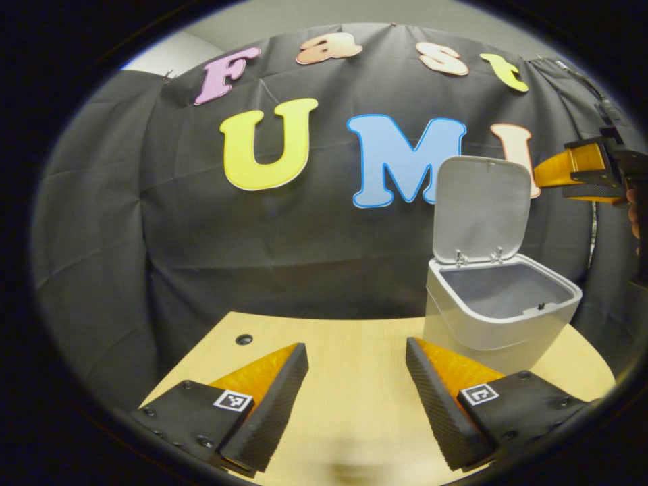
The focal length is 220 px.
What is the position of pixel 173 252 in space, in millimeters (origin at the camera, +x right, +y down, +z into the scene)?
(-902, 58, 1061)

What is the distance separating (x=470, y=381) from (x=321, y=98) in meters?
1.11

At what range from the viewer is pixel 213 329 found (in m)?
0.93

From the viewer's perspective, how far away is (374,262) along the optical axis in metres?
0.95

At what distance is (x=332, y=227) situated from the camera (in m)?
0.93

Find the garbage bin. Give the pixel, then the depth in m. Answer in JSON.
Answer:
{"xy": [500, 323], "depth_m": 0.232}

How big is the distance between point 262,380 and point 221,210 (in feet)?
3.38

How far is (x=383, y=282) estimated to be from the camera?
964mm

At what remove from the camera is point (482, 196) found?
0.41 m

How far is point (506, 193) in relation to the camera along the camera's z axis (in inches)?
14.96

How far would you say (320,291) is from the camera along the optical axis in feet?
3.36

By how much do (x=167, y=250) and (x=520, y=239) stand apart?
1626 mm

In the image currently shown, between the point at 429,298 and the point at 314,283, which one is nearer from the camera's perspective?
the point at 429,298

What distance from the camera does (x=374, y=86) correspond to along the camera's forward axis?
74.0cm

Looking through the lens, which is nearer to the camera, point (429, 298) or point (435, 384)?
point (435, 384)

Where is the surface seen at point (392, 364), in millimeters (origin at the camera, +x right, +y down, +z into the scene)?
(229, 493, 628)

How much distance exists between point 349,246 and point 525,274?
70.3 cm

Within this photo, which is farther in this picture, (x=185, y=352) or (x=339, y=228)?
(x=185, y=352)
